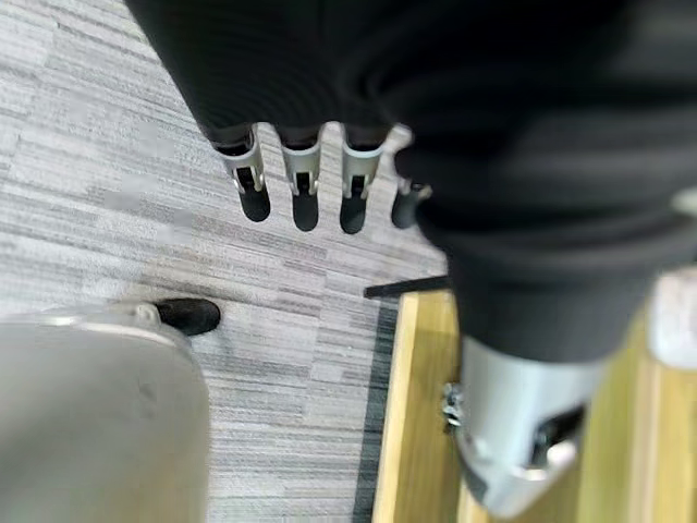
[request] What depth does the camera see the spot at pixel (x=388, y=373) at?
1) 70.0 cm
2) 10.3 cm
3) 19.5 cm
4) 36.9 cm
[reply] 1)
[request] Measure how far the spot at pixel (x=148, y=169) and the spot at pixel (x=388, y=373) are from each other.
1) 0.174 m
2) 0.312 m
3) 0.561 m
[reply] 3)
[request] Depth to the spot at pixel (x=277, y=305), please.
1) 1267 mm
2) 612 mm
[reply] 2)
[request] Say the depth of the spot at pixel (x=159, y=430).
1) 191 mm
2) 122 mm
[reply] 1)
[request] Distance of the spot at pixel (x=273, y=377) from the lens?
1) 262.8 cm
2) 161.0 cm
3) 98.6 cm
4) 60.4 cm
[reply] 4)
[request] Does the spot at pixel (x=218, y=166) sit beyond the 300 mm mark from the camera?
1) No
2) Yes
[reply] 2)
